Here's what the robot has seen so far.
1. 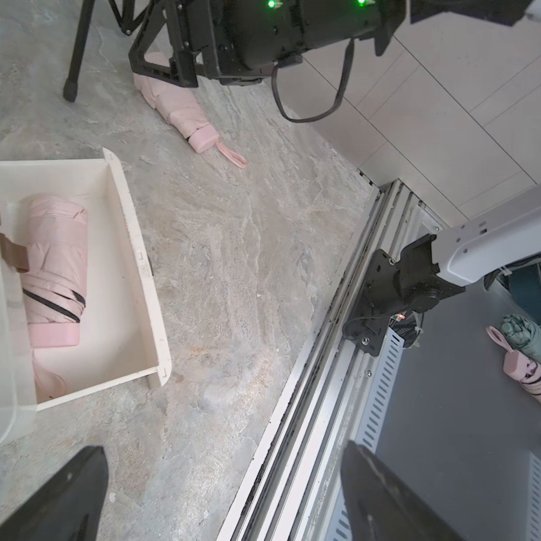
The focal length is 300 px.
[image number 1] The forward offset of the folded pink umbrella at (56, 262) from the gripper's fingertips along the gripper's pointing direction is 24.3 centimeters.
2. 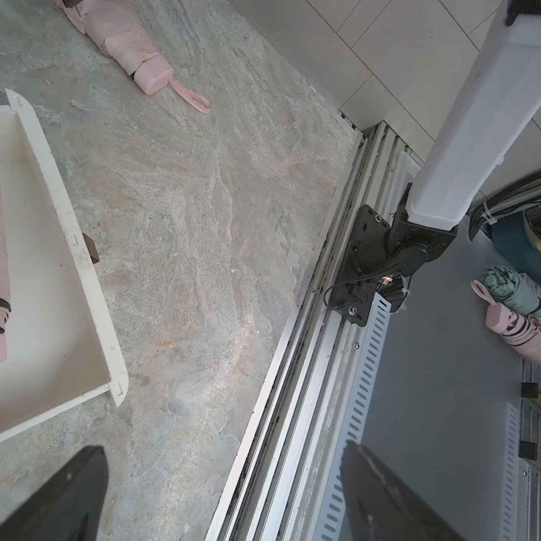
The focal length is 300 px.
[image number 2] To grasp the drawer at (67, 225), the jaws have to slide left.
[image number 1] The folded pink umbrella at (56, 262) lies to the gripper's left.
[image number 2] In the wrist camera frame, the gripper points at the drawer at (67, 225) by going up.
